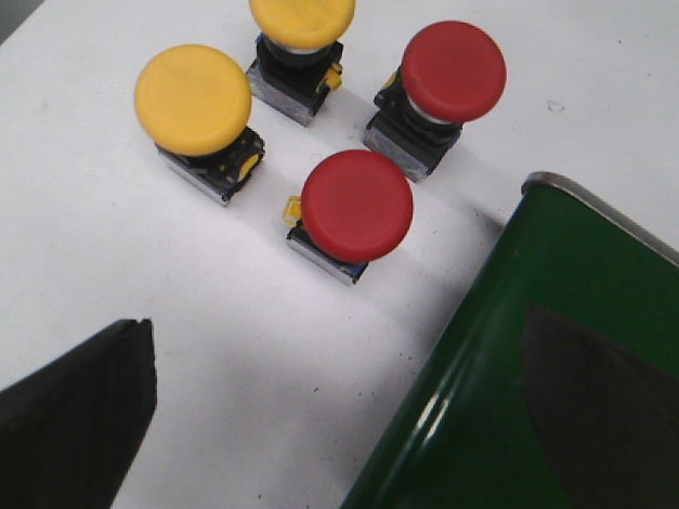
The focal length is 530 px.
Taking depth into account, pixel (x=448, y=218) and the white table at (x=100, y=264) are 0.161 m apart.
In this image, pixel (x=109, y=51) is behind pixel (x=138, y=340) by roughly 0.155 m.
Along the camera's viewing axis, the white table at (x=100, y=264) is 0.234 m out.
